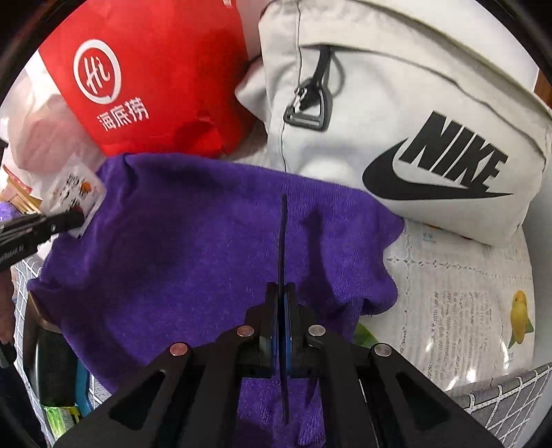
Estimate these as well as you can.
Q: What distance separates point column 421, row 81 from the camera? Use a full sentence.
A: The range from the camera to point column 421, row 81 is 3.3 inches.
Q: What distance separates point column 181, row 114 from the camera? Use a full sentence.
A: The range from the camera to point column 181, row 114 is 6.2 inches.
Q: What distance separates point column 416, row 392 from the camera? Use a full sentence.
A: The range from the camera to point column 416, row 392 is 1.7 inches.
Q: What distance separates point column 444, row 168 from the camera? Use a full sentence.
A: The range from the camera to point column 444, row 168 is 4.3 inches.
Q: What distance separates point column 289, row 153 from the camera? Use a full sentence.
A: The range from the camera to point column 289, row 153 is 6.1 inches.
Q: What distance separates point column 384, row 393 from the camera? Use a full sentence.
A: The range from the camera to point column 384, row 393 is 1.8 inches.
